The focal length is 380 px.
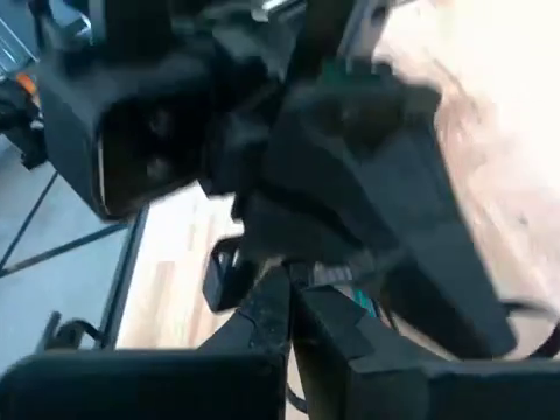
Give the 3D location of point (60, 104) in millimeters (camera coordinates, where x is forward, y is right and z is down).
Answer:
(105, -64, -31)

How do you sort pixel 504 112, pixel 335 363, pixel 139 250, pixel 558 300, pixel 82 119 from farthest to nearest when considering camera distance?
pixel 139 250
pixel 504 112
pixel 558 300
pixel 82 119
pixel 335 363

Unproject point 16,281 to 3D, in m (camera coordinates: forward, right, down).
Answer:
(1.979, -1.466, 0.400)

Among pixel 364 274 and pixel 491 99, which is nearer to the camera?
pixel 364 274

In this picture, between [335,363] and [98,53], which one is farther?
[98,53]

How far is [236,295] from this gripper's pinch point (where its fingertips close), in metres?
0.076

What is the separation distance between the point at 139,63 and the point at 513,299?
170 mm

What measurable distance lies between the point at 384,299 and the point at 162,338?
0.159m

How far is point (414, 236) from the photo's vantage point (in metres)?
0.106

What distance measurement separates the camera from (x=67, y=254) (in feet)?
6.379

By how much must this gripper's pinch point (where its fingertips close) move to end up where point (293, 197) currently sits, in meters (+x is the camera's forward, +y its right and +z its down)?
(0.018, 0.002, -0.023)

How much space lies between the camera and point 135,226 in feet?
1.060

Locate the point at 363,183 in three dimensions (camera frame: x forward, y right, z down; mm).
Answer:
(109, 23, -7)

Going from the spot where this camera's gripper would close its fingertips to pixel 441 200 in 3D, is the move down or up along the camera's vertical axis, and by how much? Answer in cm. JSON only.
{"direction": "up", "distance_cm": 2.2}

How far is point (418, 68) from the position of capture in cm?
30.8

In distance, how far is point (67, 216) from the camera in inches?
89.20

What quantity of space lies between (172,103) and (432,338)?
0.104 metres

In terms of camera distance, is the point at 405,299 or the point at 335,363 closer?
the point at 335,363

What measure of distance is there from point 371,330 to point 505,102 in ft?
0.763

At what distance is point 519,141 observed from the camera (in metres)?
0.218

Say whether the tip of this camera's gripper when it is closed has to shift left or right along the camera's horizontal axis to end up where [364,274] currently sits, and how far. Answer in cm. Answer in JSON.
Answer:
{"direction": "right", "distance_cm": 2.4}

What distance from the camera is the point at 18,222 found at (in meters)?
2.516

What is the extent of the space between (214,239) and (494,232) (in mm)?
170

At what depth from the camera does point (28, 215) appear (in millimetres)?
2522

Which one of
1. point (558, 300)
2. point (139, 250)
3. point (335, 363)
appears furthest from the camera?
point (139, 250)

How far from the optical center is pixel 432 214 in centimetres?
11.2

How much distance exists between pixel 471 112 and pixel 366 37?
0.534 feet
